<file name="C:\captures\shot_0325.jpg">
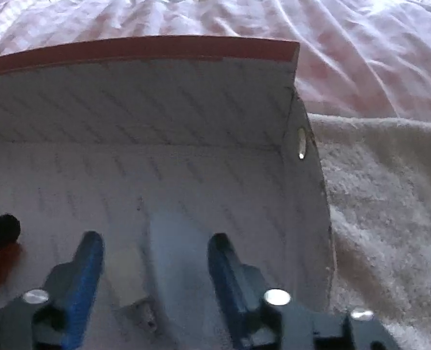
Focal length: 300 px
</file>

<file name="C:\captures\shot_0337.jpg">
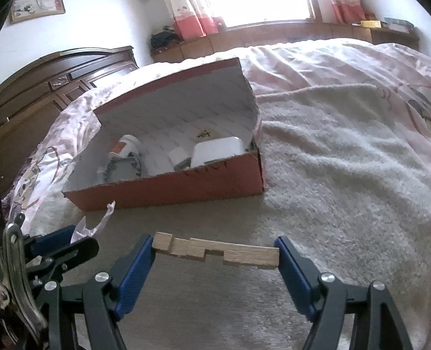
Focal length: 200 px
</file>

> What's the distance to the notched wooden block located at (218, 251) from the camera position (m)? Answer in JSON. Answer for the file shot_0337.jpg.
{"estimate_m": 0.105}
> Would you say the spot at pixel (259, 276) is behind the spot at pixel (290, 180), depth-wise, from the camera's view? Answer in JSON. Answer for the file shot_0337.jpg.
{"estimate": false}
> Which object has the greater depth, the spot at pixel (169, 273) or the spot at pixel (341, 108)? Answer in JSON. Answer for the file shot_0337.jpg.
{"estimate": "spot at pixel (341, 108)"}
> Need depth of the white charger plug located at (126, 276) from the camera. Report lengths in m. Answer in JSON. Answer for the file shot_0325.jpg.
{"estimate_m": 0.132}
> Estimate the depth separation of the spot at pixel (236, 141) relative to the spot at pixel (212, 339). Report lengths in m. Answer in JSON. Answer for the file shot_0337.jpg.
{"estimate_m": 0.085}
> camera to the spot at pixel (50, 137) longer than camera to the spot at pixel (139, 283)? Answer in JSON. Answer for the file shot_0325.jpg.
{"estimate": true}
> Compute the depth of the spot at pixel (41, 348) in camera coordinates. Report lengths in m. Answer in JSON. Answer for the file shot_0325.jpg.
{"estimate_m": 0.056}
